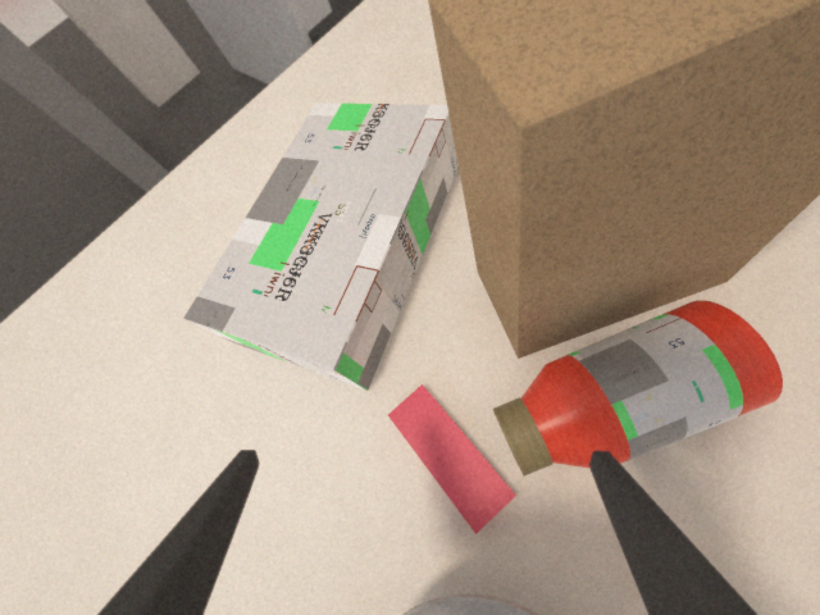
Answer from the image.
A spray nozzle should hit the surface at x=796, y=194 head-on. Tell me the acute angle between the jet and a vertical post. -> 90 degrees
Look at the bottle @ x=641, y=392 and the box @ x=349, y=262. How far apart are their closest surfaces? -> 72 millimeters
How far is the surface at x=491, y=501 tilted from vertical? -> 90 degrees
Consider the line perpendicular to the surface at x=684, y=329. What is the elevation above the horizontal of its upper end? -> 63 degrees
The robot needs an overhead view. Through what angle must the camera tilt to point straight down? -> 29 degrees
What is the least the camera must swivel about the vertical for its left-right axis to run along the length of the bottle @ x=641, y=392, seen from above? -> 20 degrees
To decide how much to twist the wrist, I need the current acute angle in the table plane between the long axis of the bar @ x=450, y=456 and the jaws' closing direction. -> 51 degrees
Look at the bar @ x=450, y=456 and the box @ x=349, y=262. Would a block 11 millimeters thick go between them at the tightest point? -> yes
